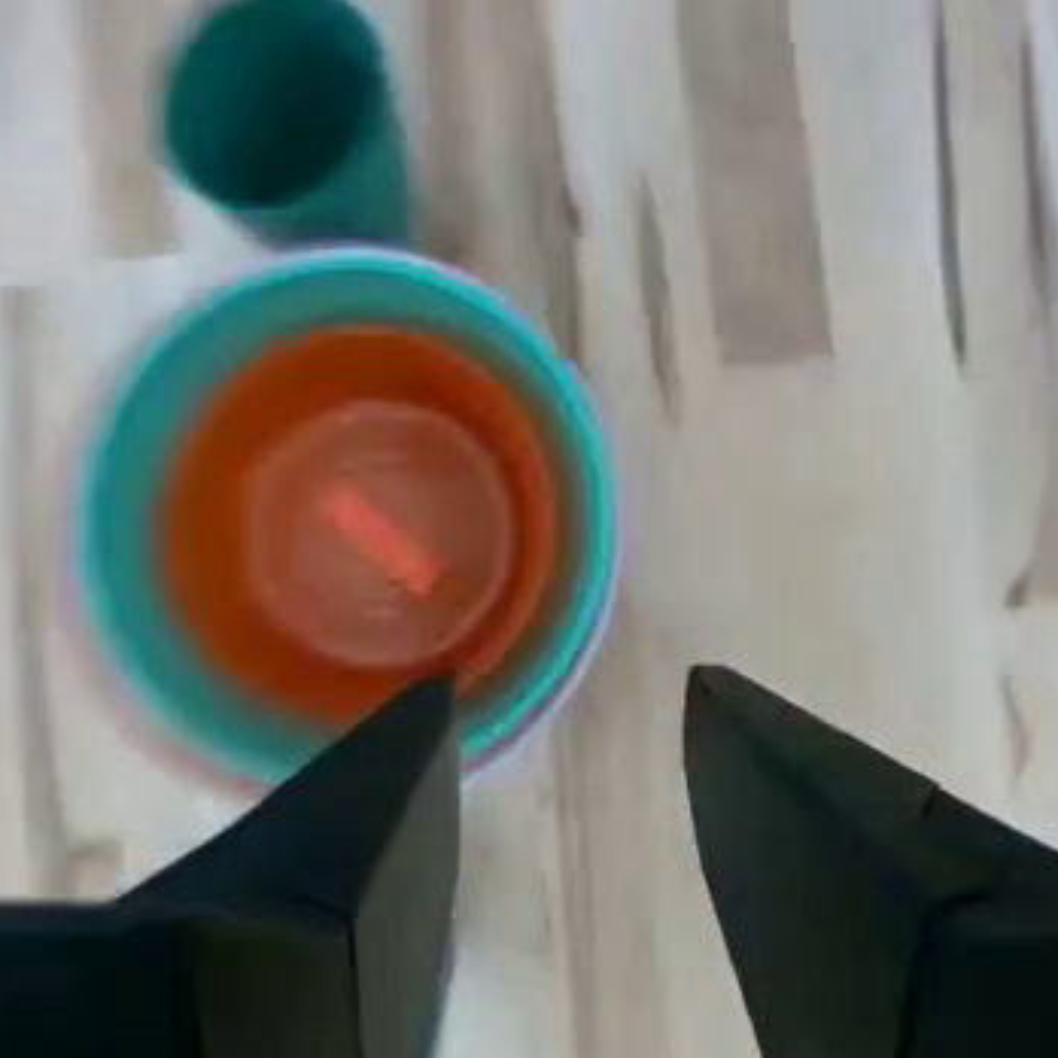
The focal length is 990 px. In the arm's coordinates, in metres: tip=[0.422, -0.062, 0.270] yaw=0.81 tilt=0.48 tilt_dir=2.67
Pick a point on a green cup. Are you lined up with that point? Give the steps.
Green cup: pixel (284, 126)
Spot straight below the gripper: (599, 676)
Error right in the picture ≈ -0.113 m
Error up in the picture ≈ 0.207 m
Picture right, in the arm's axes = (cos(yaw), sin(yaw)) = (cos(0.81), sin(0.81)) = (0.689, 0.724)
Picture up, in the arm's axes = (-sin(yaw), cos(yaw)) = (-0.724, 0.689)
Move = error right × picture right + error up × picture up = -0.113 × (0.689, 0.724) + 0.207 × (-0.724, 0.689) = (-0.228, 0.061) m
Target = tip + move = (0.422, -0.062) + (-0.228, 0.061) = (0.194, -0.001) m
Distance to move = √((-0.228)² + 0.061²) = 0.236 m
Lined up (within 0.02 m)? 0.236 ≥ 0.02, so no
